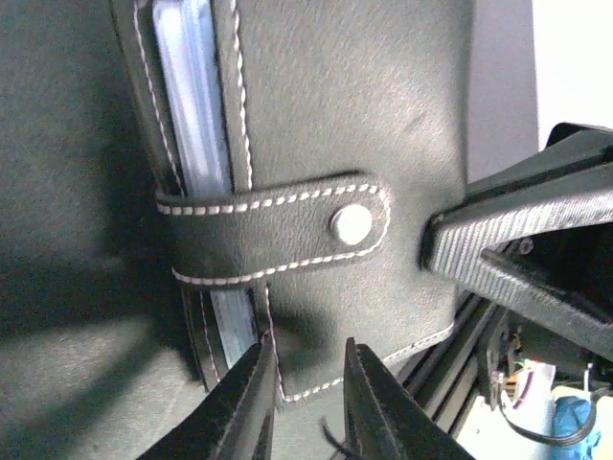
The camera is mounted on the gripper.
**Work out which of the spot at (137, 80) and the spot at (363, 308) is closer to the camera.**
The closer one is the spot at (137, 80).

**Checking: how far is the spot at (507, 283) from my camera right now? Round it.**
Depth: 11 cm.

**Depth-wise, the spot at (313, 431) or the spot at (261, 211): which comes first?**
The spot at (261, 211).

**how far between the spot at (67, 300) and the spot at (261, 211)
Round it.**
It's about 5 cm.

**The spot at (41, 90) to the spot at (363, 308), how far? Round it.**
My estimate is 9 cm.

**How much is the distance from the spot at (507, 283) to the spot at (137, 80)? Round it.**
About 11 cm.

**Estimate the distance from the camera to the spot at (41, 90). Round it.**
It's 8 cm away.

